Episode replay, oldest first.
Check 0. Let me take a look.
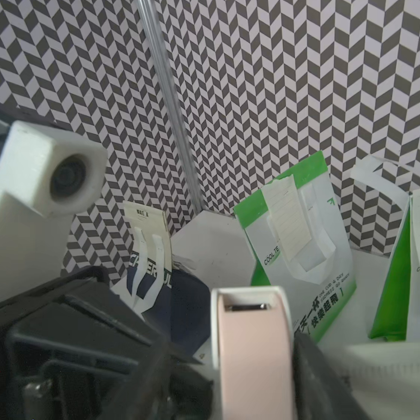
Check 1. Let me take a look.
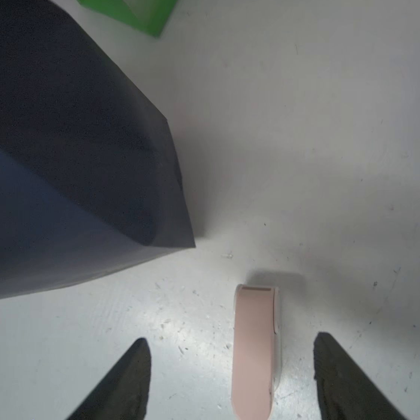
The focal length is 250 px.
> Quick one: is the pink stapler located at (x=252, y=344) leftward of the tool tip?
No.
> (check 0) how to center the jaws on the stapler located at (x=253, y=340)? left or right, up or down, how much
1.1 cm right, then 1.6 cm up.
